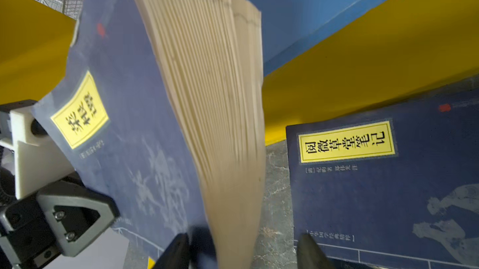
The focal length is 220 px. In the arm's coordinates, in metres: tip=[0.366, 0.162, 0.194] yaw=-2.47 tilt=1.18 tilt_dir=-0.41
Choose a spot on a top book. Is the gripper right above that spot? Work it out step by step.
Top book: pixel (152, 113)
Spot straight below the gripper: (238, 246)
Gap right in the picture ≈ 0.004 m
Gap up in the picture ≈ 0.042 m
Picture right, in the arm's axes = (cos(yaw), sin(yaw)) = (cos(-2.47), sin(-2.47)) = (-0.783, -0.622)
Picture up, in the arm's axes = (-sin(yaw), cos(yaw)) = (0.622, -0.783)
Move = gap right · picture right + gap up · picture up = 0.004 · (-0.783, -0.622) + 0.042 · (0.622, -0.783) = (0.023, -0.035) m
Target = tip + move = (0.366, 0.162) + (0.023, -0.035) = (0.389, 0.127) m
Length of the move = √(0.023² + (-0.035)²) = 0.042 m
Lined up (within 0.02 m)? 0.042 ≥ 0.02, so no
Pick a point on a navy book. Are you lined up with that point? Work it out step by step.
Navy book: pixel (421, 194)
Spot straight below the gripper: (238, 246)
Gap right in the picture ≈ 0.039 m
Gap up in the picture ≈ 0.033 m
Picture right, in the arm's axes = (cos(yaw), sin(yaw)) = (cos(-2.47), sin(-2.47)) = (-0.783, -0.622)
Picture up, in the arm's axes = (-sin(yaw), cos(yaw)) = (0.622, -0.783)
Move = gap right · picture right + gap up · picture up = 0.039 · (-0.783, -0.622) + 0.033 · (0.622, -0.783) = (-0.010, -0.050) m
Target = tip + move = (0.366, 0.162) + (-0.010, -0.050) = (0.356, 0.112) m
Length of the move = √((-0.010)² + (-0.050)²) = 0.051 m
Lined up (within 0.02 m)? 0.051 ≥ 0.02, so no
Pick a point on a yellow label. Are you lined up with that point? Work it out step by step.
Yellow label: pixel (81, 117)
Spot straight below the gripper: (238, 246)
Gap right in the picture ≈ -0.066 m
Gap up in the picture ≈ 0.063 m
Picture right, in the arm's axes = (cos(yaw), sin(yaw)) = (cos(-2.47), sin(-2.47)) = (-0.783, -0.622)
Picture up, in the arm's axes = (-sin(yaw), cos(yaw)) = (0.622, -0.783)
Move = gap right · picture right + gap up · picture up = -0.066 · (-0.783, -0.622) + 0.063 · (0.622, -0.783) = (0.091, -0.008) m
Target = tip + move = (0.366, 0.162) + (0.091, -0.008) = (0.457, 0.154) m
Length of the move = √(0.091² + (-0.008)²) = 0.091 m
Lined up (within 0.02 m)? 0.091 ≥ 0.02, so no
